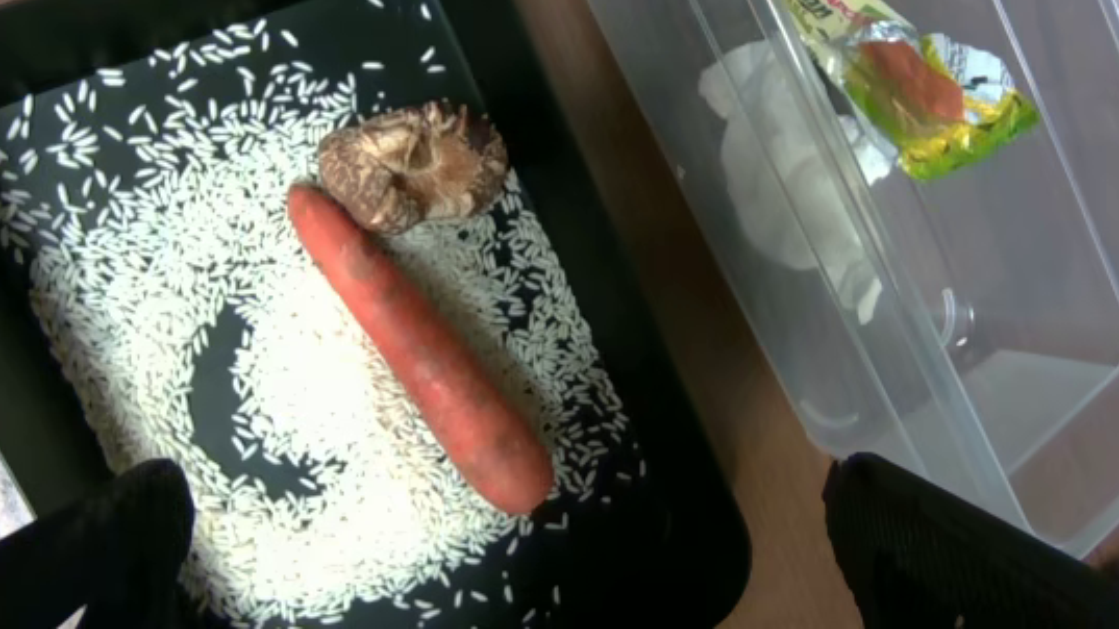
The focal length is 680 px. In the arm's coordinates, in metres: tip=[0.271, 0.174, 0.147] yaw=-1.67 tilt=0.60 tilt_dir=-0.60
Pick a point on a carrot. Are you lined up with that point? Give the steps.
Carrot: pixel (424, 359)
Where the gripper would land, going straight down: (370, 373)
Offset right in the picture ≈ 0.014 m
Offset up in the picture ≈ 0.006 m
Picture right, in the arm's axes = (cos(yaw), sin(yaw)) = (cos(-1.67), sin(-1.67)) = (-0.099, -0.995)
Picture up, in the arm's axes = (-sin(yaw), cos(yaw)) = (0.995, -0.099)
Move = offset right × picture right + offset up × picture up = 0.014 × (-0.099, -0.995) + 0.006 × (0.995, -0.099) = (0.005, -0.015) m
New position = tip + move = (0.271, 0.174) + (0.005, -0.015) = (0.276, 0.159) m
Length of the move = √(0.005² + (-0.015)²) = 0.016 m
Lined up (within 0.02 m)? 0.016 < 0.02, so yes
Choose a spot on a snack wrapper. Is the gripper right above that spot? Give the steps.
Snack wrapper: pixel (903, 78)
Where the gripper would land, going straight down: (370, 373)
Offset right in the picture ≈ 0.174 m
Offset up in the picture ≈ 0.107 m
Picture right, in the arm's axes = (cos(yaw), sin(yaw)) = (cos(-1.67), sin(-1.67)) = (-0.099, -0.995)
Picture up, in the arm's axes = (-sin(yaw), cos(yaw)) = (0.995, -0.099)
Move = offset right × picture right + offset up × picture up = 0.174 × (-0.099, -0.995) + 0.107 × (0.995, -0.099) = (0.089, -0.184) m
New position = tip + move = (0.271, 0.174) + (0.089, -0.184) = (0.360, -0.010) m
Length of the move = √(0.089² + (-0.184)²) = 0.204 m
Lined up (within 0.02 m)? 0.204 ≥ 0.02, so no
